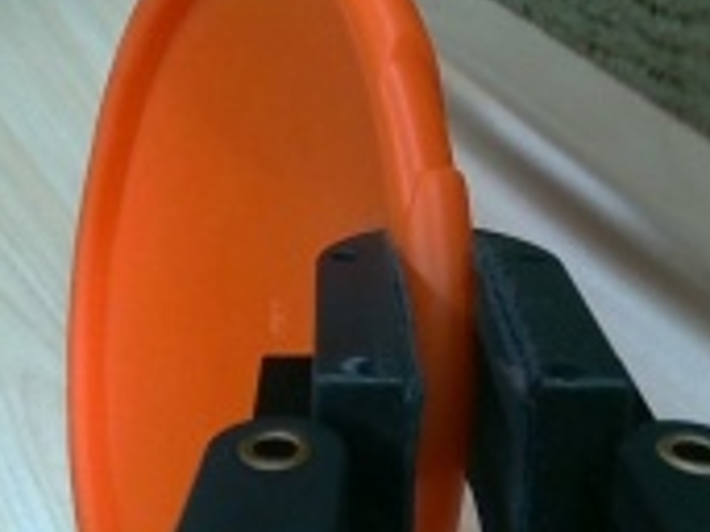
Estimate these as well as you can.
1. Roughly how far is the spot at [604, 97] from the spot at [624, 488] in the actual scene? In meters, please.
They're about 0.204 meters apart.
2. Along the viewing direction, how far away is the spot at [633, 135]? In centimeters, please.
I'd estimate 24.7 centimeters.
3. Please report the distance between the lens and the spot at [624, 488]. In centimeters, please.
About 6.8 centimeters from the camera.
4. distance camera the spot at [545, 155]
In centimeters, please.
25.1 centimeters from the camera.
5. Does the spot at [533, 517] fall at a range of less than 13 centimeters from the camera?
yes
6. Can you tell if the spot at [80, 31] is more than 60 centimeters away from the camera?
no
